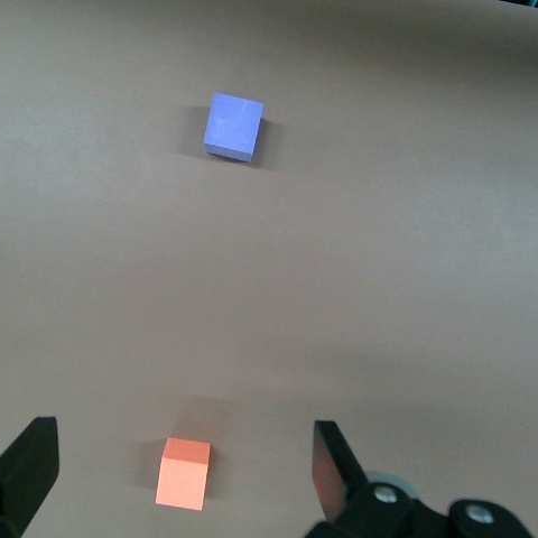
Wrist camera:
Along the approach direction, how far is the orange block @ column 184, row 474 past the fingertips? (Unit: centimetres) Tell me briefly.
About 36 cm, forward only.
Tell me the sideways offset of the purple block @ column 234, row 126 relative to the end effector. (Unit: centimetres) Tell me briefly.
That's 3 cm to the right.
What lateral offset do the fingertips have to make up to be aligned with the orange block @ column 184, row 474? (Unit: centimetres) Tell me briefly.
3 cm to the left to line up with the orange block @ column 184, row 474.
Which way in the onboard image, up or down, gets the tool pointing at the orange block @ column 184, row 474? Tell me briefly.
Head down to aim at the orange block @ column 184, row 474.
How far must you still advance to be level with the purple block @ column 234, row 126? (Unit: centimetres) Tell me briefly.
Still 37 cm.
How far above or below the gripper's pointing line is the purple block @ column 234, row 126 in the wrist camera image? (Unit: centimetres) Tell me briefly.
Estimate: 19 cm up.
